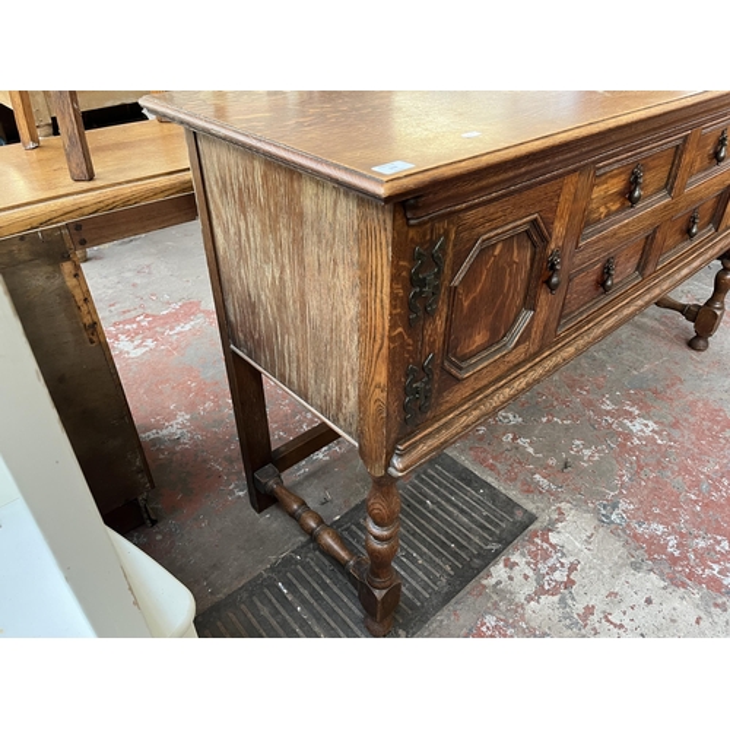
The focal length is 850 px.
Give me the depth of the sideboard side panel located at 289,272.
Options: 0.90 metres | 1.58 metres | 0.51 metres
1.58 metres
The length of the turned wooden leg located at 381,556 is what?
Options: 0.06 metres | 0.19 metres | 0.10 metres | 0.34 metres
0.34 metres
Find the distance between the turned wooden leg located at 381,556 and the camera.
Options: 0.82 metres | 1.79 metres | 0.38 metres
1.79 metres
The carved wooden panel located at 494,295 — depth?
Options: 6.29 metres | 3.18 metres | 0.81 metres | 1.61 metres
1.61 metres
